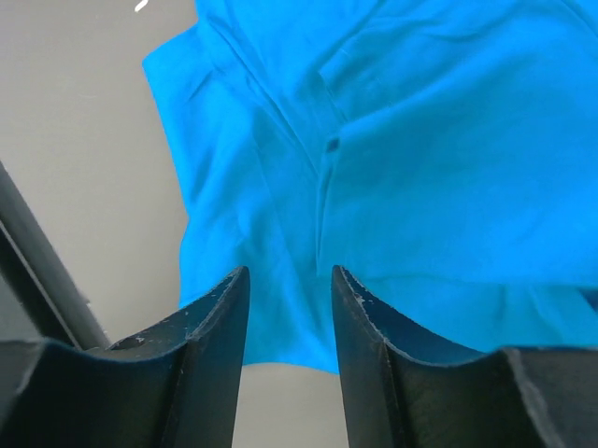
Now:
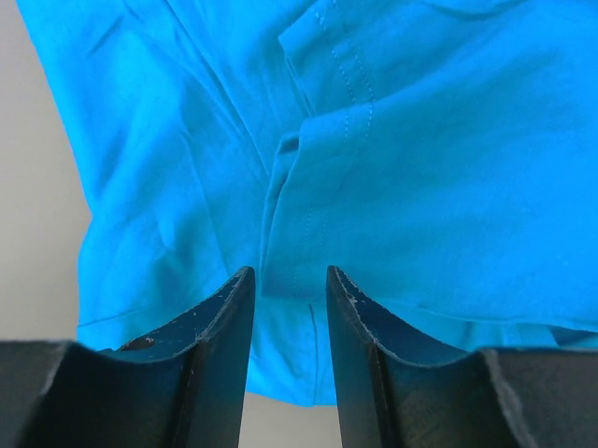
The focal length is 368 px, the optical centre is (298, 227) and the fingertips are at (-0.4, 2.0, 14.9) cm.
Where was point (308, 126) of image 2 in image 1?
[345, 130]
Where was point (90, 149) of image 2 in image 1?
[188, 167]
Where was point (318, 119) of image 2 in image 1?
[351, 124]
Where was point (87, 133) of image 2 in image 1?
[186, 156]
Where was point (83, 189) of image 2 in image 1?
[182, 197]
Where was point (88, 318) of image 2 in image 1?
[187, 295]
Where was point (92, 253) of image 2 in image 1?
[190, 243]
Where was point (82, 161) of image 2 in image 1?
[182, 176]
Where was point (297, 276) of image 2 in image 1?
[346, 255]
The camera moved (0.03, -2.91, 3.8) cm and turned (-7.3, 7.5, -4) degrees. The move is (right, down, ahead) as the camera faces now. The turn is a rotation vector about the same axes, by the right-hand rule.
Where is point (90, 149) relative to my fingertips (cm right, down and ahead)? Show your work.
Same point in image 1: (188, 167)
Lens distortion: small
With the camera's turn undone = (188, 167) rotated by (7.3, -7.5, 4) degrees = (135, 103)
Parallax in y = 103 - 149 = -46 px
Pixels from centre = 103 - 227 = -124 px
Depth = (focal length * move down - pixels from centre * move ahead) / parallax = (368 * (-2.91) - (-124) * 3.8) / (-46) = (-1070.88 - (-471.2)) / (-46) = -599.68 / (-46) = 13.0 cm
Right of the camera ~ -7.5 cm
Down from the camera ~ -2.8 cm
From the fingertips = (right, down, depth) - fingertips = (-7.5, -2.8, 13.0) - (-0.4, 2.0, 14.9) = (-7.1, -4.8, -1.9) cm
Between the fingers? no
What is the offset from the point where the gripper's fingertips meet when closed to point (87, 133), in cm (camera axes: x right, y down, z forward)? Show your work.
Same point in image 1: (186, 156)
Lens distortion: small
With the camera's turn undone = (186, 156) rotated by (7.3, -7.5, 4) degrees = (133, 91)
Parallax in x = 133 - 87 = 46 px
Pixels from centre = 133 - 298 = -165 px
Depth = (focal length * move right - pixels from centre * move ahead) / parallax = (368 * 0.03 - (-165) * 3.8) / 46 = (11.04 - (-627)) / 46 = 638.04 / 46 = 13.9 cm
Right of the camera = (x - centre x) * depth / focal length = (87 - 298) * 13.9 / 368 = -8.0 cm
Down from the camera = (y - centre y) * depth / focal length = (133 - 227) * 13.9 / 368 = -3.6 cm
From the fingertips = (right, down, depth) - fingertips = (-8.0, -3.6, 13.9) - (-0.4, 2.0, 14.9) = (-7.6, -5.6, -1.0) cm
Between the fingers? no
